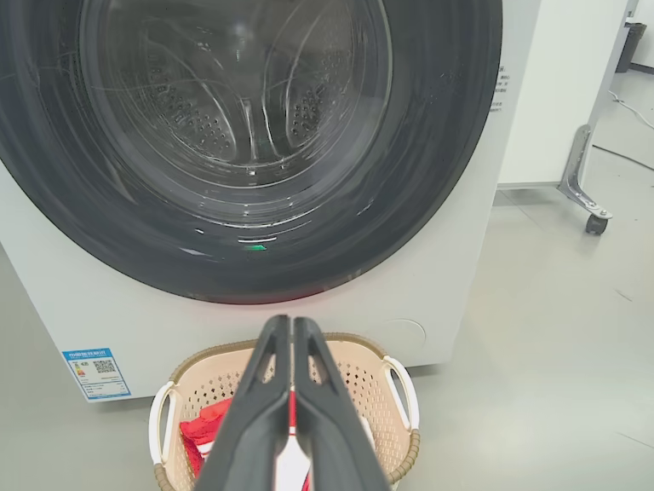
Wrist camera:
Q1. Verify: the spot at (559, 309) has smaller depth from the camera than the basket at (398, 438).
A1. no

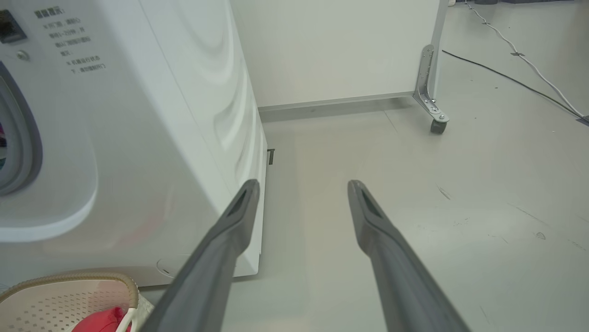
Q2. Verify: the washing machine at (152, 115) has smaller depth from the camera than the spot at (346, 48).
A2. yes

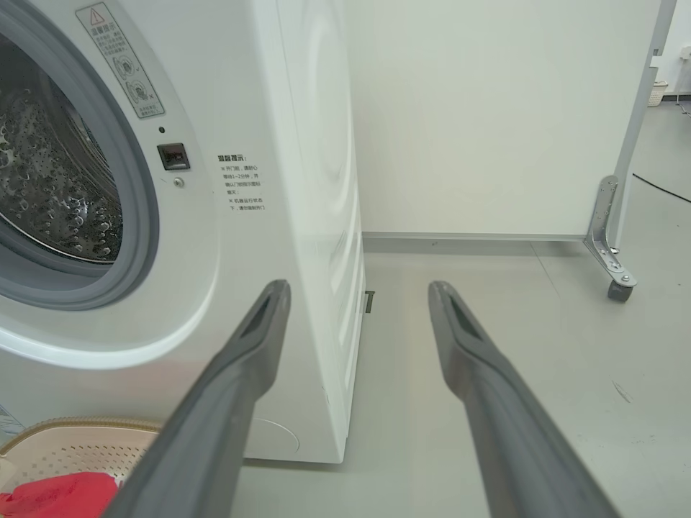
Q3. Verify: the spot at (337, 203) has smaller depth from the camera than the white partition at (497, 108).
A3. yes

